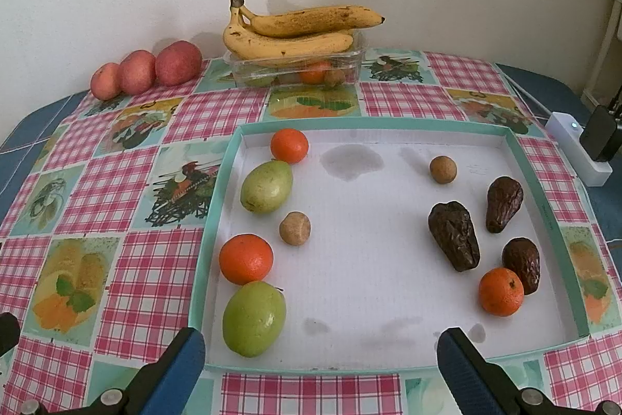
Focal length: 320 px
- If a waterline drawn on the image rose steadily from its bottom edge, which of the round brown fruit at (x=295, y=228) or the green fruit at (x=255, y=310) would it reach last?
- the round brown fruit
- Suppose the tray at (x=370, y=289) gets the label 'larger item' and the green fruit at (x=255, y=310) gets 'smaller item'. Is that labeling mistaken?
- no
